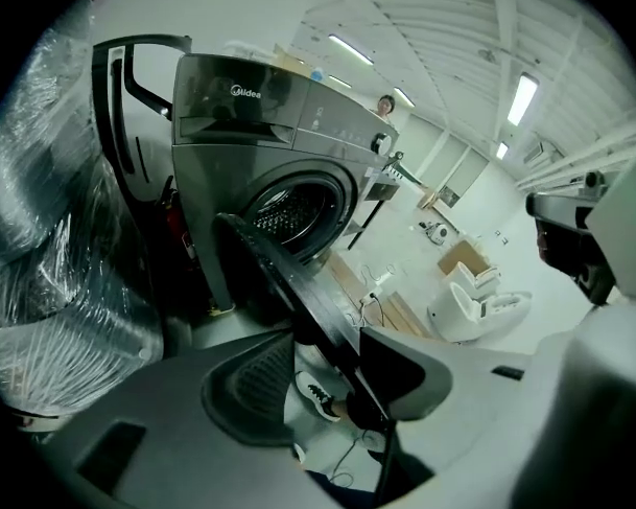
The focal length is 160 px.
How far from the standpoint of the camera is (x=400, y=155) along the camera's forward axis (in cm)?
265.2

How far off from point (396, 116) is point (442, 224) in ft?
14.847

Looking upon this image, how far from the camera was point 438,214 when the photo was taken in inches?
175.40

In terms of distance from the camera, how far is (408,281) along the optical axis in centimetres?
171.6

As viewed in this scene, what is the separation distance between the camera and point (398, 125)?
4.204m

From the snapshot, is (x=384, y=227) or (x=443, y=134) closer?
(x=384, y=227)

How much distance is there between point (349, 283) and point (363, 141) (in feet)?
2.837

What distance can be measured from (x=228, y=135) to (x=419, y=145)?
639.7cm

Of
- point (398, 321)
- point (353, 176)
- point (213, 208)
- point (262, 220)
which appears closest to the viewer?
point (213, 208)

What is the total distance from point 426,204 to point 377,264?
360.0 cm

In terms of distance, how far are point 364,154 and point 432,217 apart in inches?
193.48

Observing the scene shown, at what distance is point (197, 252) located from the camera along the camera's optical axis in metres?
0.331

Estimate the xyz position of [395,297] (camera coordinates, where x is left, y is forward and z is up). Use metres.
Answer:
(-0.735, 1.373, -0.412)

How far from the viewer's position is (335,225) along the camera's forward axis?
623 mm

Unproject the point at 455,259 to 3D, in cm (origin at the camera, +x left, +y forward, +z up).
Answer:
(-224.9, 204.9, -9.1)

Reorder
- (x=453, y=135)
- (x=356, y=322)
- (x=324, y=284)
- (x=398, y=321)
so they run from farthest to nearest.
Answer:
1. (x=453, y=135)
2. (x=398, y=321)
3. (x=324, y=284)
4. (x=356, y=322)

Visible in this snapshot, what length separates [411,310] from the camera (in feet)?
4.332

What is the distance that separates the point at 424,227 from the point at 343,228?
3.335 metres

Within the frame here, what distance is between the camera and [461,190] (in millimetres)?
3676

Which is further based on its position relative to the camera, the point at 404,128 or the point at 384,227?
the point at 404,128

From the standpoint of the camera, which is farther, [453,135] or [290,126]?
[453,135]

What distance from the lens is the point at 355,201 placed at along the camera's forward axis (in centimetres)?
54.6

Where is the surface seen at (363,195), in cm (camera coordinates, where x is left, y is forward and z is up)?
(-17.4, 56.1, 22.4)
